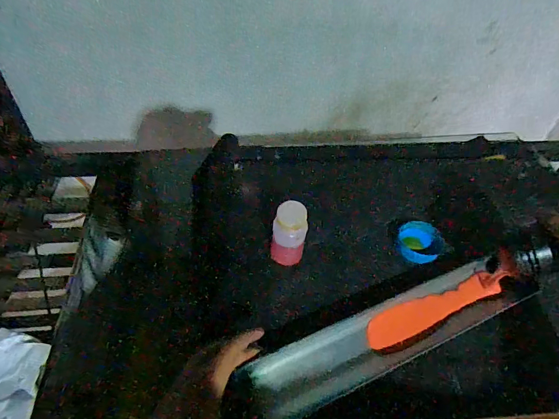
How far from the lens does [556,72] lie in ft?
5.779

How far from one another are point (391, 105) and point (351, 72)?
28.2cm

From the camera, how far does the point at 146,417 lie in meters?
0.343

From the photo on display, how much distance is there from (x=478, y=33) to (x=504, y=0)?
14.8 cm

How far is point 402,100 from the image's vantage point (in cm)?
183.0

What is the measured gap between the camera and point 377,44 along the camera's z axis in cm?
165.1

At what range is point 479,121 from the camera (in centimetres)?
193.7

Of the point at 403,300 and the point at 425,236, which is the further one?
the point at 425,236

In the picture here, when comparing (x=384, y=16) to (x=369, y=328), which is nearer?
(x=369, y=328)

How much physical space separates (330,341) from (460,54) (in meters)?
1.739

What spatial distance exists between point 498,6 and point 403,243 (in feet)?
5.256

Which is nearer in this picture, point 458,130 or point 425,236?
point 425,236

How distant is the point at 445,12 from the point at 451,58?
214 mm

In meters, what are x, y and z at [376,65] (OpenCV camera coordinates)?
(0.440, -0.652, 1.702)

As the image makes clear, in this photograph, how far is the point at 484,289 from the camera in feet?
1.567

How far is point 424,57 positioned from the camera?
171.6 centimetres

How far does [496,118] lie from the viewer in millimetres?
1937

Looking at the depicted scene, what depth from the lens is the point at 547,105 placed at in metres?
1.873

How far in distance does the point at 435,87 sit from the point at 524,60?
1.308 feet

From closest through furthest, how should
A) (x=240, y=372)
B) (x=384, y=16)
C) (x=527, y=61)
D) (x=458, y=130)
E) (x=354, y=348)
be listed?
(x=240, y=372), (x=354, y=348), (x=384, y=16), (x=527, y=61), (x=458, y=130)

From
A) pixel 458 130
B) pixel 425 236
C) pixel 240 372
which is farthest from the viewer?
pixel 458 130

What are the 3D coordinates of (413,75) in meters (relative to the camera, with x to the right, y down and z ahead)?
(0.633, -0.633, 1.766)

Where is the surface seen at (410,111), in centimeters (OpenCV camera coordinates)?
(65.5, -49.0, 186.6)
